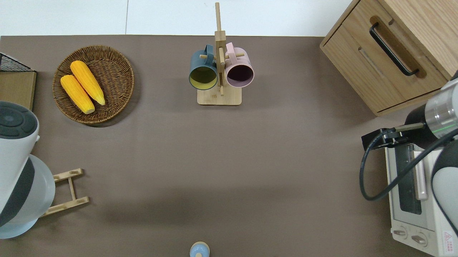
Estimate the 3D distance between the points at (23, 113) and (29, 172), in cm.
8.8
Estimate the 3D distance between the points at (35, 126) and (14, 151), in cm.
4.3
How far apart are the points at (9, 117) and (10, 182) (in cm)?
9.0
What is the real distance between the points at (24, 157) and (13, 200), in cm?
5.9
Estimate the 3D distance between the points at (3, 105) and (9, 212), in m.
0.147
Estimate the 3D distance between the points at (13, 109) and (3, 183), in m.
0.104
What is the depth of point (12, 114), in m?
0.351
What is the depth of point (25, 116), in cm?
36.2
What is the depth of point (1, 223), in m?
0.336
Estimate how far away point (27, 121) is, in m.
0.359
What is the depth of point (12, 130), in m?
0.338
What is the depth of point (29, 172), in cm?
37.1
